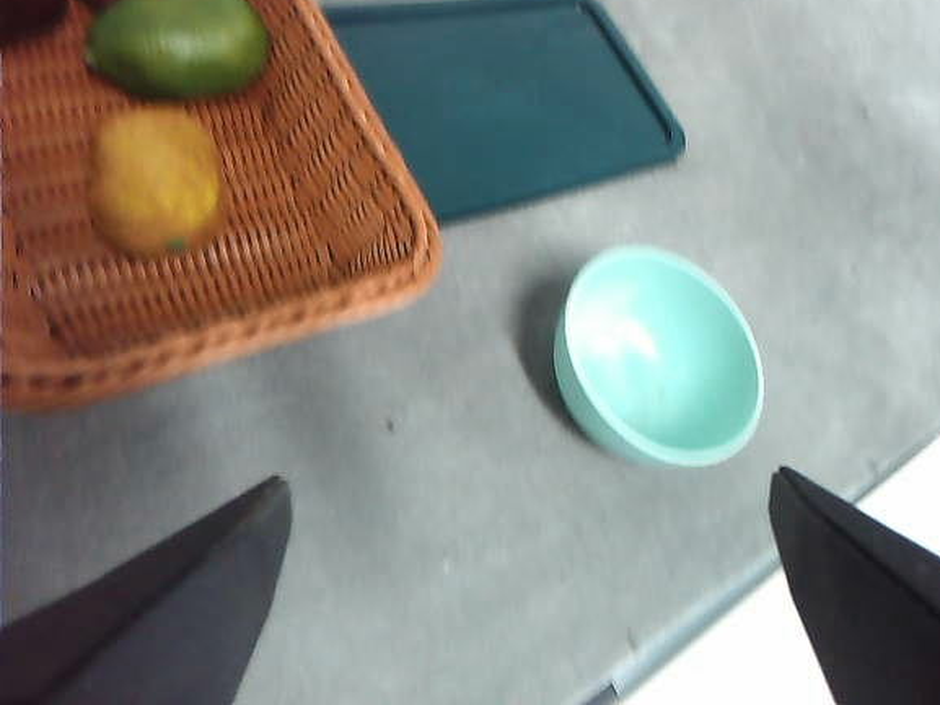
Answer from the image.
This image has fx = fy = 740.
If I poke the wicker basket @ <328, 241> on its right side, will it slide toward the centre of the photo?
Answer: no
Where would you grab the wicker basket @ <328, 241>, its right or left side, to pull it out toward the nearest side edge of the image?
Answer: left
